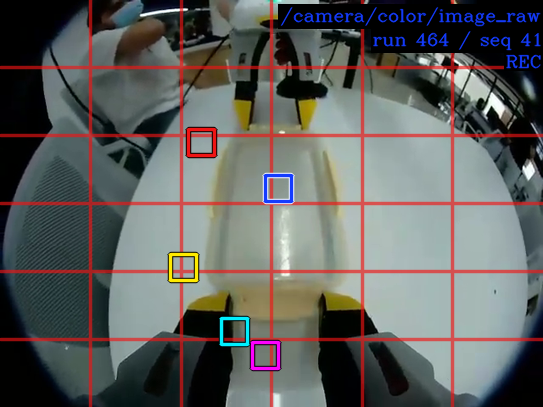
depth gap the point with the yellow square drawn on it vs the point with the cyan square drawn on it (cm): 2.6
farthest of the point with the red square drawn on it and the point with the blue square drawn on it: point with the red square drawn on it
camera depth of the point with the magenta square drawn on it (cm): 11.3
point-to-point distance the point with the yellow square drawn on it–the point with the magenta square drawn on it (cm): 10.9
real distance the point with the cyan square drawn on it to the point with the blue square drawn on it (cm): 13.7
